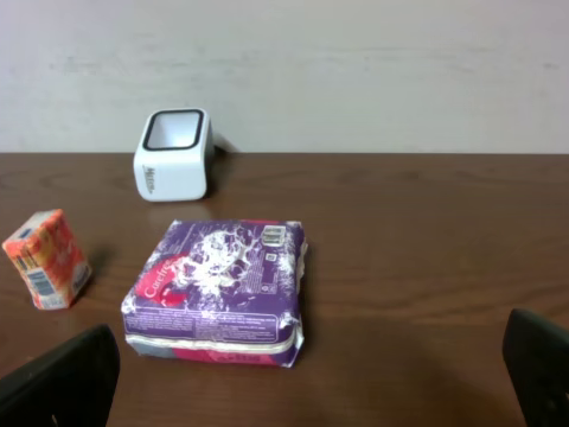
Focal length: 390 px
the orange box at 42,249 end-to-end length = 0.08 metres
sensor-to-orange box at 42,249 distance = 0.31 metres
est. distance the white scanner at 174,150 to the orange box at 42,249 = 0.20 metres
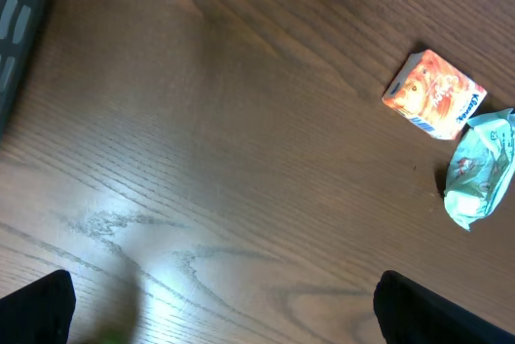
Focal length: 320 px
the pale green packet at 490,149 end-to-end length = 0.12 metres
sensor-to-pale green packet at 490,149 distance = 0.30 metres
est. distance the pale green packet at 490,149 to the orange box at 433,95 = 0.09 metres
